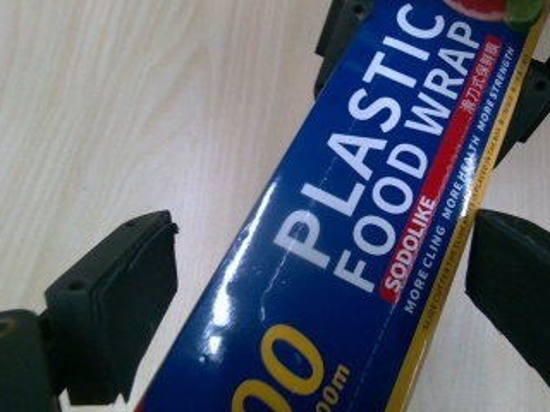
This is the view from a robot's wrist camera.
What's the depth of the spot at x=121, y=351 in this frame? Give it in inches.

It's about 2.8 in away.

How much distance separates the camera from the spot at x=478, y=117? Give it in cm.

Close to 10.0 cm.

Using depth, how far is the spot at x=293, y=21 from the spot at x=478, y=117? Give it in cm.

Somewhere around 18.8 cm.

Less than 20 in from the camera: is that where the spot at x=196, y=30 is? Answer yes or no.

Yes

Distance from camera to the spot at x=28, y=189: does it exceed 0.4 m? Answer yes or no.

No

